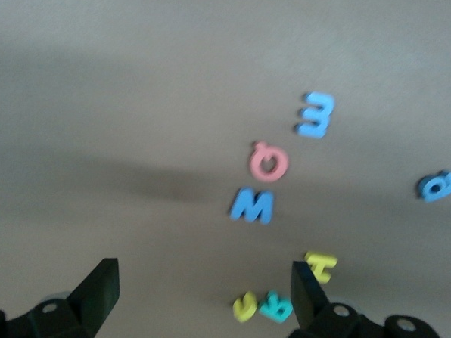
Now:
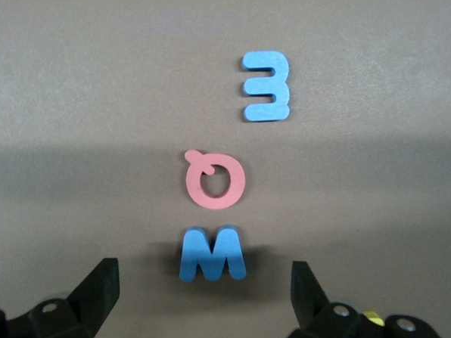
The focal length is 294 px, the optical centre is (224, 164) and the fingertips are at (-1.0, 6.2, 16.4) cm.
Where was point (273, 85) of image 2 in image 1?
[320, 116]
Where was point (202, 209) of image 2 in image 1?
[255, 179]
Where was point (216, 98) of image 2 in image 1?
[283, 115]
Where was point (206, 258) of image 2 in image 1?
[249, 207]
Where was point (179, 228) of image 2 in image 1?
[238, 187]
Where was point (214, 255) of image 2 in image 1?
[254, 206]
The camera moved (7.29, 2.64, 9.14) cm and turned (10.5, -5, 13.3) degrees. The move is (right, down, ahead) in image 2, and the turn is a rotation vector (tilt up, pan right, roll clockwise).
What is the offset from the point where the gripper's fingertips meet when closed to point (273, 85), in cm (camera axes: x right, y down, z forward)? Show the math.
In image 1: (320, 116)
Lens distortion: small
Corrected for the turn = (320, 116) rotated by (-10.5, 5, -13.3) degrees = (339, 145)
Disparity in x = 339 - 273 = 66 px
Pixels from centre = 339 - 224 = 115 px
Depth = (focal length · move right - pixels from centre · move ahead) / disparity = (294 · 7.29 - 115 · 9.14) / 66 = (2143.26 - 1051.1) / 66 = 1092.16 / 66 = 16.5 cm
Right of the camera = (x - centre x) · depth / focal length = (273 - 224) · 16.5 / 294 = 2.8 cm
Down from the camera = (y - centre y) · depth / focal length = (85 - 164) · 16.5 / 294 = -4.4 cm
From the fingertips = (right, down, depth) - fingertips = (2.8, -4.4, 16.5) - (-1.0, 6.2, 16.4) = (3.8, -10.6, 0.1) cm
Is that point where the fingertips would close? no
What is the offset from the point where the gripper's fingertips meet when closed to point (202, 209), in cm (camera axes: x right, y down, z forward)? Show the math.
In image 1: (255, 179)
Lens distortion: small
Corrected for the turn = (255, 179) rotated by (-10.5, 5, -13.3) degrees = (291, 223)
Disparity in x = 291 - 202 = 89 px
Pixels from centre = 291 - 224 = 67 px
Depth = (focal length · move right - pixels from centre · move ahead) / disparity = (294 · 7.29 - 67 · 9.14) / 89 = (2143.26 - 612.38) / 89 = 1530.88 / 89 = 17.2 cm
Right of the camera = (x - centre x) · depth / focal length = (202 - 224) · 17.2 / 294 = -1.3 cm
Down from the camera = (y - centre y) · depth / focal length = (209 - 164) · 17.2 / 294 = 2.6 cm
From the fingertips = (right, down, depth) - fingertips = (-1.3, 2.6, 17.2) - (-1.0, 6.2, 16.4) = (-0.3, -3.6, 0.8) cm
Is that point where the fingertips would close? no
